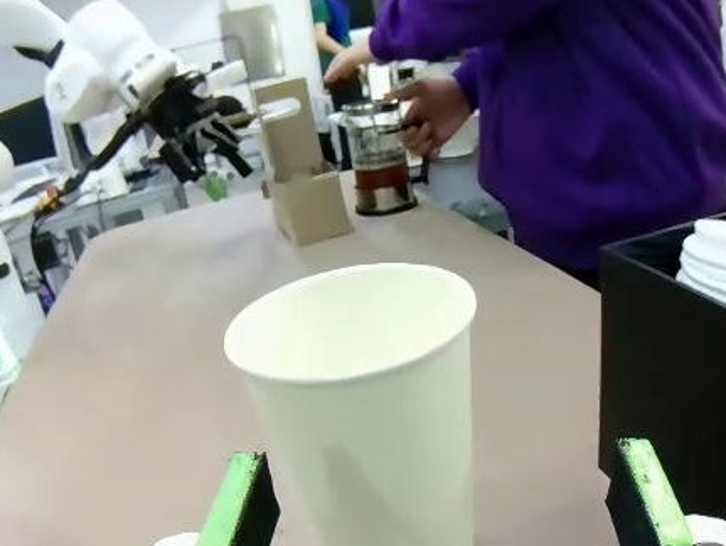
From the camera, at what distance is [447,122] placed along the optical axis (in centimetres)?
93.8

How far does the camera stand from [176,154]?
777 millimetres

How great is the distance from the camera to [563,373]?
17.36 inches

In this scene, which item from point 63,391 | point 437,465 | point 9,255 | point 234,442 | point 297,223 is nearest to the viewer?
point 437,465

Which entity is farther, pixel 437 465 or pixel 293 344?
pixel 293 344

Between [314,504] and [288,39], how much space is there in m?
6.19

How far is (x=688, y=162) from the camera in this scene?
0.61 m

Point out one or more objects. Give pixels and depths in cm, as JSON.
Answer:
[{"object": "amber-brown liquid", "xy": [379, 179], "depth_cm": 92.5}]

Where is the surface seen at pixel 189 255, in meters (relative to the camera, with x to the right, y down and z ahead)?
(-0.264, -0.028, 0.911)

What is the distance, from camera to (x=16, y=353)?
95.2 cm

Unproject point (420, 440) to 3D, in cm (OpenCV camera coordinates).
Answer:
(1.8, 5.3, 19.0)

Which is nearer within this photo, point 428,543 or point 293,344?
point 428,543

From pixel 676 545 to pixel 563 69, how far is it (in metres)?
0.65

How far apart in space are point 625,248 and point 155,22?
20.071 ft

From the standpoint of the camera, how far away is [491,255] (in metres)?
0.69

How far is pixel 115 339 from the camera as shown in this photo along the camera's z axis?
660mm

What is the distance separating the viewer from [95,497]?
15.46 inches

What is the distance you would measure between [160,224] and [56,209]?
1584 mm
